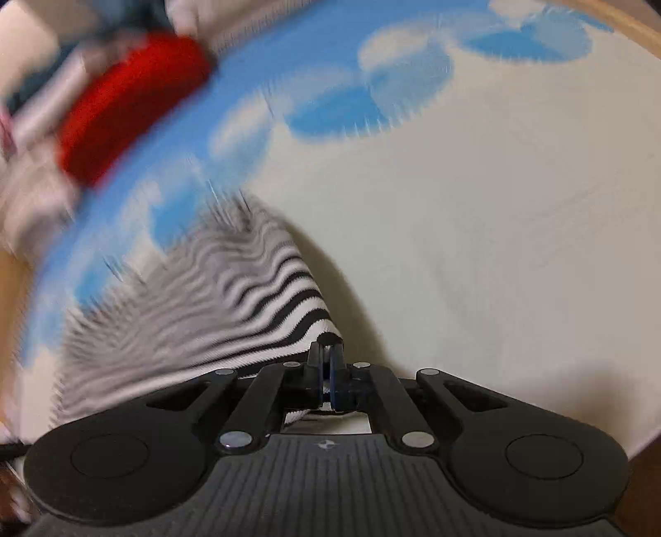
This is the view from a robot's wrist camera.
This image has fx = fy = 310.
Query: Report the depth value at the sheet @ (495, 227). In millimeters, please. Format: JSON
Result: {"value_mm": 220}
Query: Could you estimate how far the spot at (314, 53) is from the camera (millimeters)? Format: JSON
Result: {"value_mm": 523}
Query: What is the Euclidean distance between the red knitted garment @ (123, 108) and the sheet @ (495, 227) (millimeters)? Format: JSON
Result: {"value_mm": 960}
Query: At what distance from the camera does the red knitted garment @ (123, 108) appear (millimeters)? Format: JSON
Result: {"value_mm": 646}
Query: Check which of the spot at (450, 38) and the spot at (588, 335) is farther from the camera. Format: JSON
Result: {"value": "spot at (450, 38)"}
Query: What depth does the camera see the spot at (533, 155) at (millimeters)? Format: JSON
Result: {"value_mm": 226}
